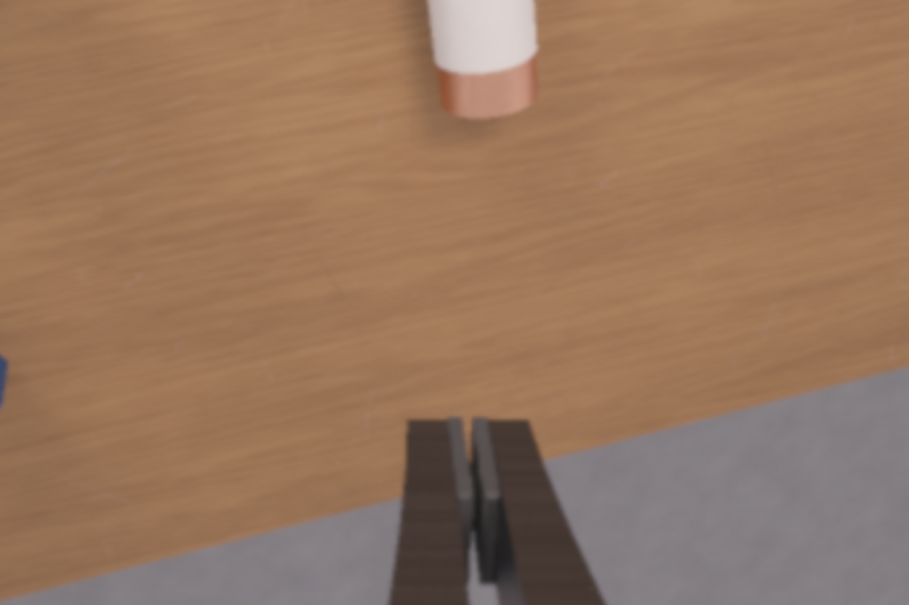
1. With depth held fixed, what translation aligns the gripper with the battery? I need it in cm. A rough figure will do. Answer in a sentence.
Lining up the fingers on the battery means moving them 2 centimeters right and 2 centimeters up.
2. Relative to the hand, does the point at x=189, y=264 fall on the left or right? Answer in a sentence.
For alignment with the point at x=189, y=264, the direction of travel is left.
3. what is distance of the point at x=189, y=264 to the camera
I need it in cm. A rough figure will do. Answer in a sentence.
In this image, the depth of the point at x=189, y=264 is roughly 35 centimeters.
4. In the approach direction, what's the distance between the fingertips and the battery? I need it in cm. A rough figure will do. Answer in a sentence.
The forward offset of the battery from the gripper's fingertips along the approach axis is 21 centimeters.
